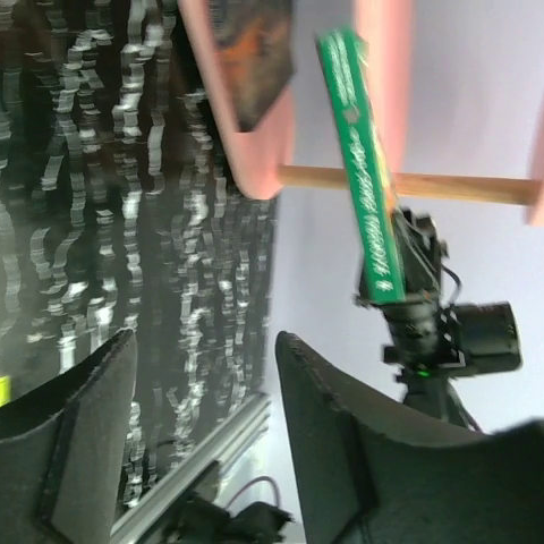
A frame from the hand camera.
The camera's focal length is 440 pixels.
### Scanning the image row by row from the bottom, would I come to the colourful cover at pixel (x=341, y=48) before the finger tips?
no

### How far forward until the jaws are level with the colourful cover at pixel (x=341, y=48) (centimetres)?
23cm

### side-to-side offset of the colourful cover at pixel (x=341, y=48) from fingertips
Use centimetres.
right: 8cm

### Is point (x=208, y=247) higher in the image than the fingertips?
yes

